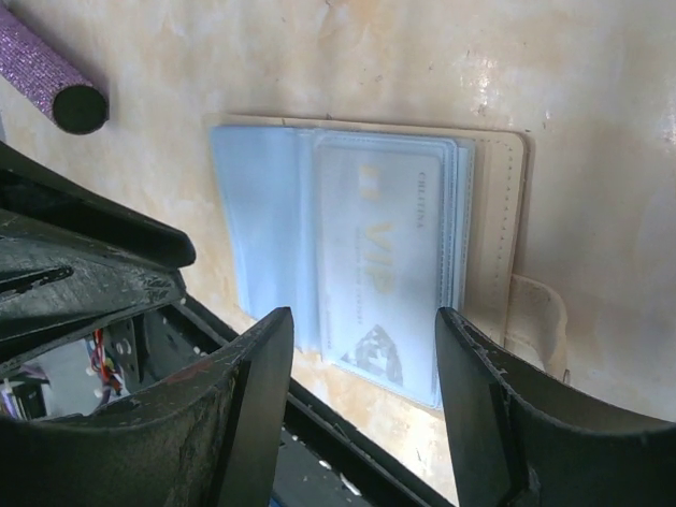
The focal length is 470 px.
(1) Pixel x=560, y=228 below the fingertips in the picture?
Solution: No.
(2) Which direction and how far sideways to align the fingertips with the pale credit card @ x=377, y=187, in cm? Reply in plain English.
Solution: About 0.5 cm right.
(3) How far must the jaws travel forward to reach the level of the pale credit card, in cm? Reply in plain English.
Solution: Roughly 4.2 cm.
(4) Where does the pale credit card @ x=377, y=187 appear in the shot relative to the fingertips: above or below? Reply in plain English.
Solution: In the shot, the pale credit card @ x=377, y=187 is above the fingertips.
